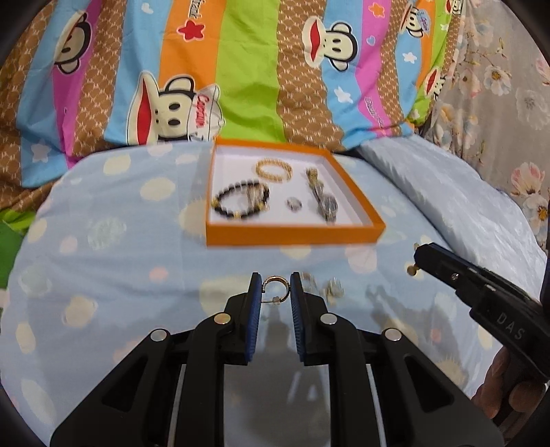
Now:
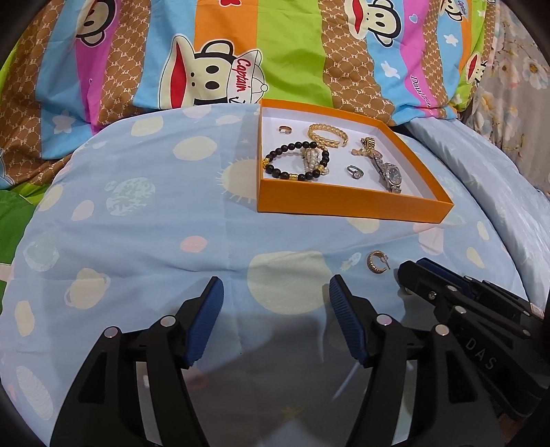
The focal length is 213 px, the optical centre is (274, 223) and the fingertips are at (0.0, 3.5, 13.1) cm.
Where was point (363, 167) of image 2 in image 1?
[303, 198]
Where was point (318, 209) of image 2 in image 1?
[256, 241]
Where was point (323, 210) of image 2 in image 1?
[260, 242]
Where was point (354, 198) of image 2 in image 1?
[287, 232]
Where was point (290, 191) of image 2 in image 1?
[231, 230]
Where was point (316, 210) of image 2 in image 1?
[254, 242]
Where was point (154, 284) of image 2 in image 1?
[130, 306]
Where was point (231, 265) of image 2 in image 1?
[187, 289]
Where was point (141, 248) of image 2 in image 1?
[118, 278]
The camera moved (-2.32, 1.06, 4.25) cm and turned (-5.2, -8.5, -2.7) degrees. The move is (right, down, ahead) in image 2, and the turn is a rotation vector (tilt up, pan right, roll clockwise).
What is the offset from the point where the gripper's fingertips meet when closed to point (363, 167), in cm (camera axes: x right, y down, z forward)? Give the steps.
Match in image 1: (303, 198)
Lens distortion: too large to triangulate
Depth ≈ 23.6 cm
Right of the camera ≈ 10.8 cm
Down from the camera ≈ -6.8 cm
From the fingertips = (right, down, depth) - fingertips = (10.8, -6.8, 23.6) - (0.0, 3.5, 13.1) = (10.8, -10.3, 10.5) cm
Between the fingers? no
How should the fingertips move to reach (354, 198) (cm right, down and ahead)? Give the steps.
Match in image 1: (287, 232)
Lens distortion: too large to triangulate
Depth ≈ 15.6 cm
Right of the camera ≈ 6.2 cm
Down from the camera ≈ -1.9 cm
From the fingertips = (right, down, depth) - fingertips = (6.2, -1.9, 15.6) - (0.0, 3.5, 13.1) = (6.2, -5.4, 2.5) cm
Between the fingers? no
